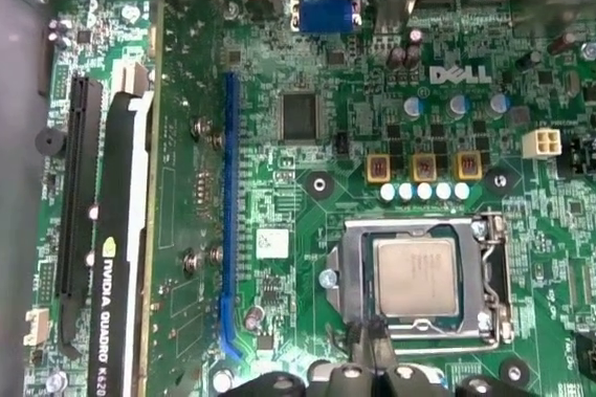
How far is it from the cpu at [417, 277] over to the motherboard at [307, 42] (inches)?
Approx. 4.3 inches
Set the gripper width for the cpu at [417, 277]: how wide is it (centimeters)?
Approx. 3.1 centimeters
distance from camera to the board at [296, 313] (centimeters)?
Approx. 16.5 centimeters
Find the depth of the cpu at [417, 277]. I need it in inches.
Approx. 6.3 inches
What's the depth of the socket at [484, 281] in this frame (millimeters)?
Approx. 164 millimeters
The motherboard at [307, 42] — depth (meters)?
Approx. 0.181 meters
